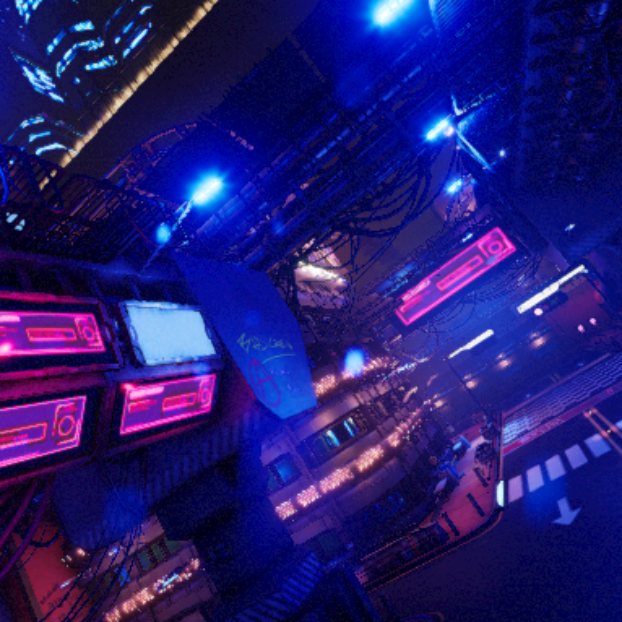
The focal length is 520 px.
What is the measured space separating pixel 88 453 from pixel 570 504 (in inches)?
710

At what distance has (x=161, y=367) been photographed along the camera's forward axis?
39.3 ft

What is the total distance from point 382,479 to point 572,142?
19494 millimetres

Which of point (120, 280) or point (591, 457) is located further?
point (591, 457)

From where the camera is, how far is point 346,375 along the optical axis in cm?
3246

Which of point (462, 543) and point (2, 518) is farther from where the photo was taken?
point (462, 543)

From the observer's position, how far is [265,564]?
618 inches

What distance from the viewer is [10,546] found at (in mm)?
33103

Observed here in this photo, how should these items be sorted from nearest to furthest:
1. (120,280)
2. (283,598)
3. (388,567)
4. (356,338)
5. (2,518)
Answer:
1. (2,518)
2. (120,280)
3. (283,598)
4. (388,567)
5. (356,338)

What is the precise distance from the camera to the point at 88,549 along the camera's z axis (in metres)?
18.8

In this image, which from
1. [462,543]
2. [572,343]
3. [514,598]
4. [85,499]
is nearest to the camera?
[514,598]

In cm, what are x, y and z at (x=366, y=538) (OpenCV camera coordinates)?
(281, 1249, 2994)

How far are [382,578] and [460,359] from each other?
5228cm

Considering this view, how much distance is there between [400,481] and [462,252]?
87.5 feet

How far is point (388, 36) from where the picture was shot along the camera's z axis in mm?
22183

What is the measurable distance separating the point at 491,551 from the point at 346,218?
47.1 ft

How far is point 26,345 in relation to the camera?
8.35 m

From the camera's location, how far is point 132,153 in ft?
94.8

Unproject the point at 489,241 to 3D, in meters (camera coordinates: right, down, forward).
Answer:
(16.20, -6.64, 50.71)

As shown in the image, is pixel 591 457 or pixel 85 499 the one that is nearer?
pixel 85 499

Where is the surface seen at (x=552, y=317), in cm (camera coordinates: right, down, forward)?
(2997, 60, 7046)

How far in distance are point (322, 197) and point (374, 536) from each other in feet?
61.7

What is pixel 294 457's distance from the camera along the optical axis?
30.8 m
